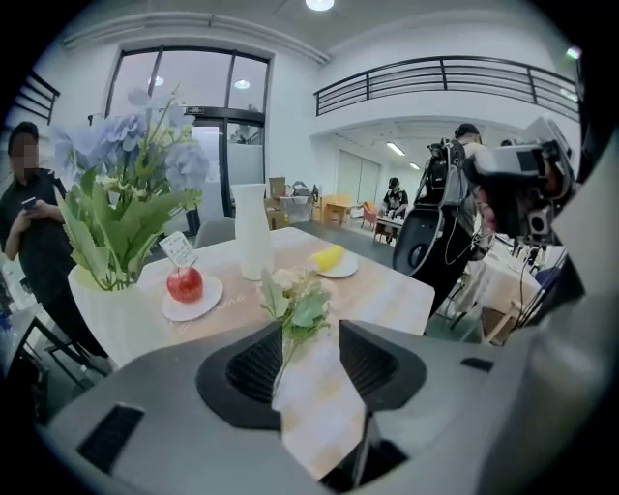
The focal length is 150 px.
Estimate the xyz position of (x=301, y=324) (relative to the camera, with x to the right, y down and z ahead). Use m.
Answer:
(-0.016, 0.113, 0.202)

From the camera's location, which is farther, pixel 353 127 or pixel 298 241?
pixel 353 127

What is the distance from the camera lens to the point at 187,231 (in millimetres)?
2622

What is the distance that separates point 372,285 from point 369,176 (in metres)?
6.757

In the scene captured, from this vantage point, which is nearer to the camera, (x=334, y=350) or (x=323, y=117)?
(x=334, y=350)

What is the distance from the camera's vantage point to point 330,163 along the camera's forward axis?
13.712 ft

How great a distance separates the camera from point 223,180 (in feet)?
9.143

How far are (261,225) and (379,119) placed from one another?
3.231m

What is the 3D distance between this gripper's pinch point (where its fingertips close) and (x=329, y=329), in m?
0.170

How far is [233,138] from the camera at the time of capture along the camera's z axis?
257.6 centimetres

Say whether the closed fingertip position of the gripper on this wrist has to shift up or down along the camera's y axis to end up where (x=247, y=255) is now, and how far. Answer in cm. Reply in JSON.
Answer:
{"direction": "up", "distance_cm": 3.6}

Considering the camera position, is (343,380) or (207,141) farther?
(207,141)

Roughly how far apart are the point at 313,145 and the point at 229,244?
4.189 meters

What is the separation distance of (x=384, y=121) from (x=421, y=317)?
131.53 inches

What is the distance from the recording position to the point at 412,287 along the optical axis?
0.359m

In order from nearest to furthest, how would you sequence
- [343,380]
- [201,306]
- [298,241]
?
[343,380], [201,306], [298,241]

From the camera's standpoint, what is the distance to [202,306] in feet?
0.848

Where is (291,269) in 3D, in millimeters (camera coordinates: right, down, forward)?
(-60, 61, 427)

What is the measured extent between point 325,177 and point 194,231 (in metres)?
3.858

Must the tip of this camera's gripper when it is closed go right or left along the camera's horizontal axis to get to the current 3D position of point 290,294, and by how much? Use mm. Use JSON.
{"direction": "left", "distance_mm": 39}

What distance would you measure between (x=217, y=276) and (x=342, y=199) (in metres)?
4.784

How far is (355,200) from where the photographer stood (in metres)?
5.694

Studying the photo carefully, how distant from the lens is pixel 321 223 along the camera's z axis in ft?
13.298

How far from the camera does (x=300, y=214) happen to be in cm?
388.7

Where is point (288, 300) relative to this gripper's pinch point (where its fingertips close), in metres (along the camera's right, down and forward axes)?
(-0.039, 0.017, 0.081)

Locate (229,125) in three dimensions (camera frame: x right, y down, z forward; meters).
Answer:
(-1.810, -2.731, 2.383)

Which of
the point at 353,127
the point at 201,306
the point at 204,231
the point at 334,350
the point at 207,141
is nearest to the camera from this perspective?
the point at 334,350
